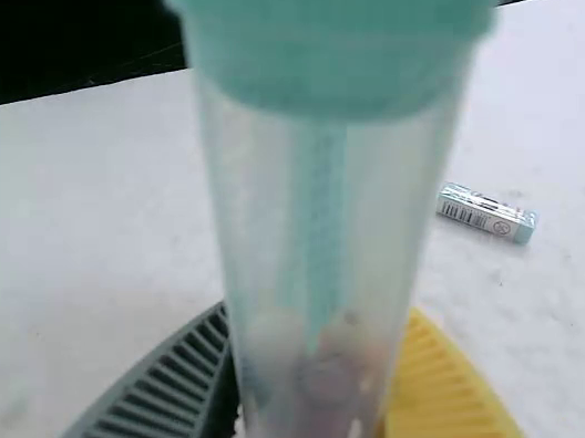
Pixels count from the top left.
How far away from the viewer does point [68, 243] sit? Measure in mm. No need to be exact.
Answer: 324 millimetres
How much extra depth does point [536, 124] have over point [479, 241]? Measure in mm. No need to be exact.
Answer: 86 millimetres
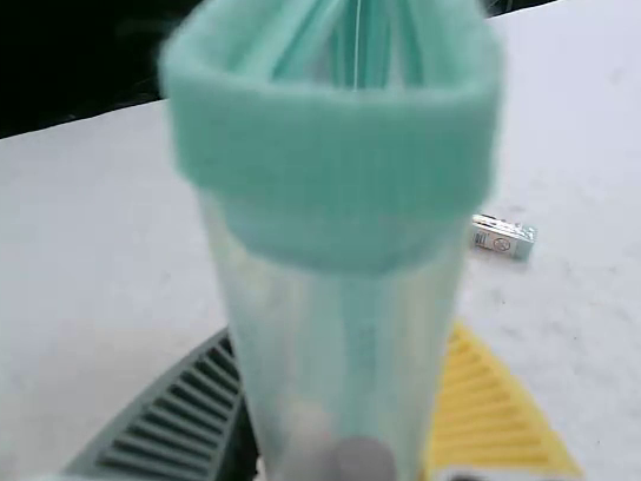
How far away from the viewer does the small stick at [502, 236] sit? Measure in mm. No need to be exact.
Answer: 319 millimetres
